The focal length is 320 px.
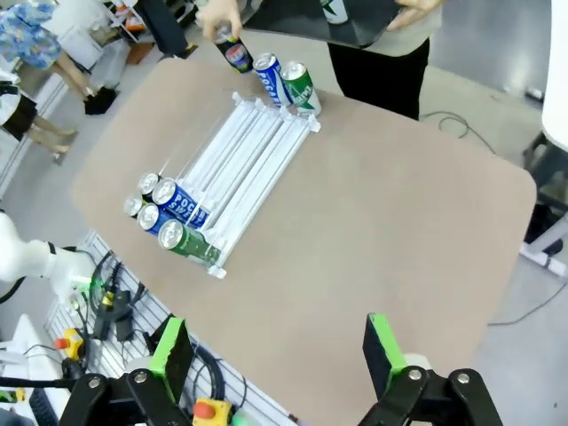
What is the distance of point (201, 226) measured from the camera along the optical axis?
0.661 m

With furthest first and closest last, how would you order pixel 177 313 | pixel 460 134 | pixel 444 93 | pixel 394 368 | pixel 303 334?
pixel 444 93 → pixel 460 134 → pixel 177 313 → pixel 303 334 → pixel 394 368

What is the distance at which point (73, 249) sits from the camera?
39.67 inches

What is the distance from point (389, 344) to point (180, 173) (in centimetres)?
72.6

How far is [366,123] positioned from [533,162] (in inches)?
47.92

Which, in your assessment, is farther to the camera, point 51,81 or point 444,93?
point 51,81

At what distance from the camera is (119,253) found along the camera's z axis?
74.3cm

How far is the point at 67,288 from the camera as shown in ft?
2.773

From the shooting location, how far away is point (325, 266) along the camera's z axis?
0.564 m

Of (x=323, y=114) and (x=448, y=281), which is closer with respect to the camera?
(x=448, y=281)

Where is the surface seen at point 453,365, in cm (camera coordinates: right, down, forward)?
(27.1, 23.2, 43.7)

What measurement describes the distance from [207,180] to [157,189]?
163 millimetres

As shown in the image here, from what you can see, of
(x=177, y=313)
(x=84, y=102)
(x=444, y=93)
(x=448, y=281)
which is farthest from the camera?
(x=84, y=102)

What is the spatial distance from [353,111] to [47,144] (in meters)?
3.122

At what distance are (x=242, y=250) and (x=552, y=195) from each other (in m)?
1.523

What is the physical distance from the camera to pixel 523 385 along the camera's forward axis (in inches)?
40.53

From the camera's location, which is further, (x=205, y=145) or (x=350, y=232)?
(x=205, y=145)

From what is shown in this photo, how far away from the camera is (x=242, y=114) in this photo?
74.8 cm

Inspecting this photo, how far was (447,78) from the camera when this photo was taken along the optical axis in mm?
1609

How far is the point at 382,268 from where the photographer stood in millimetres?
530

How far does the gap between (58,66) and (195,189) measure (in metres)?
2.649

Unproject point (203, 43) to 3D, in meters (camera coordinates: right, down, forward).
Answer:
(-0.699, -1.529, 2.427)

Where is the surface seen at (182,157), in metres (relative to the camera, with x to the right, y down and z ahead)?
(-0.259, -0.160, 0.776)
